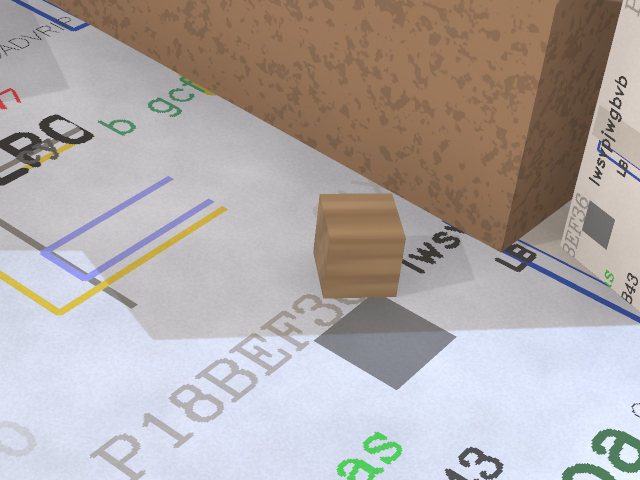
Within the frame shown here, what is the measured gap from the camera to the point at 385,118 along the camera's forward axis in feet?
1.237

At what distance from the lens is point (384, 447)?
30.5 centimetres

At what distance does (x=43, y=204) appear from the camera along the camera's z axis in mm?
368

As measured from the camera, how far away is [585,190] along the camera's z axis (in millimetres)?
357

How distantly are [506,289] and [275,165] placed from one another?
0.271ft

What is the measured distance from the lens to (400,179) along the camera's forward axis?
383 mm

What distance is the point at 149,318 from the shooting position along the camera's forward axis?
13.14 inches

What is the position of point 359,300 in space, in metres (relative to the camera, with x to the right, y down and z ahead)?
(0.011, 0.016, 0.347)

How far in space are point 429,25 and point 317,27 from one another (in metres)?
0.042

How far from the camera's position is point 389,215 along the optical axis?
345mm

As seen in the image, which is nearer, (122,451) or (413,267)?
(122,451)

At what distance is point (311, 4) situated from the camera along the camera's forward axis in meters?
0.377

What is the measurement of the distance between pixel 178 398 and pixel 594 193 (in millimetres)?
127

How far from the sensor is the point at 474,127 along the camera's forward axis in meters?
0.356

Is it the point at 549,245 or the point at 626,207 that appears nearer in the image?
the point at 626,207

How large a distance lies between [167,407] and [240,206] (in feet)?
0.275

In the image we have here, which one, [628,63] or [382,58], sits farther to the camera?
[382,58]

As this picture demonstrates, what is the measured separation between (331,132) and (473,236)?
0.182 ft

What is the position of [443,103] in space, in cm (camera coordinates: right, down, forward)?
(3.4, -3.8, 36.0)

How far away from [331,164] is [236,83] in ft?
0.143

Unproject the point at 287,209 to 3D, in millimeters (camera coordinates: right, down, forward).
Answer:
(-9, -9, 376)

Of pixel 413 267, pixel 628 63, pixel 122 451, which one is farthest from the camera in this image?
pixel 413 267

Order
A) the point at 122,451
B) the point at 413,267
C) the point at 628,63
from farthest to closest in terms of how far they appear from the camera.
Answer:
the point at 413,267 → the point at 628,63 → the point at 122,451
